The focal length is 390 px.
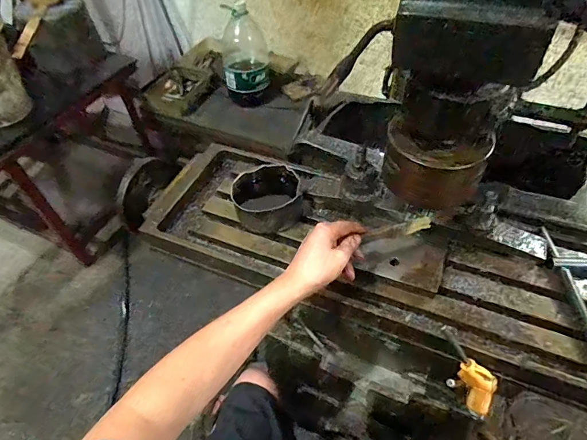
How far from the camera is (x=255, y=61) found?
60.06 inches

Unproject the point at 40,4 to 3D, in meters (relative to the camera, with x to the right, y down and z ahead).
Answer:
(-0.800, -0.682, 1.233)

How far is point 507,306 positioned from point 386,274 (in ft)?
0.546

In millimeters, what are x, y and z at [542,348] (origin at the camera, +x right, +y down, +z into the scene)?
(318, 165, 499)

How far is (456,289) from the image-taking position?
54.5 cm

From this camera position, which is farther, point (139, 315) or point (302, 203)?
point (139, 315)

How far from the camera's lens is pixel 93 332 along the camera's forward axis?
57.01 inches

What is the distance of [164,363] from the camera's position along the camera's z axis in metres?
0.382

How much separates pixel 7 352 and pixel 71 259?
1.362ft

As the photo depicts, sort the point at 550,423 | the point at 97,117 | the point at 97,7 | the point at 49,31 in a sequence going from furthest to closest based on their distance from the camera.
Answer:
1. the point at 97,117
2. the point at 97,7
3. the point at 49,31
4. the point at 550,423

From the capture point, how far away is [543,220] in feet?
1.996

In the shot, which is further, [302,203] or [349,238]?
[302,203]

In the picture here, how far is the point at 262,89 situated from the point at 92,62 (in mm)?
628

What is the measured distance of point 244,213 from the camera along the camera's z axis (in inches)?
25.09

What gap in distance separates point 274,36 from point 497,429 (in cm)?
176.8

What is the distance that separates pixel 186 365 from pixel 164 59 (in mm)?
2048

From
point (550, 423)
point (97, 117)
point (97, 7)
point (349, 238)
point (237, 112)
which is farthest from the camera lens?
point (97, 117)

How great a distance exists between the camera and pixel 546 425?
1136 mm

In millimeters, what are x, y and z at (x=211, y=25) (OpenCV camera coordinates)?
(-409, -967, 1939)

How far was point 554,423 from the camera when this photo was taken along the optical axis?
112.8 centimetres

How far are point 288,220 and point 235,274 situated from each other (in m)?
0.121

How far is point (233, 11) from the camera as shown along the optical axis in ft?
4.650
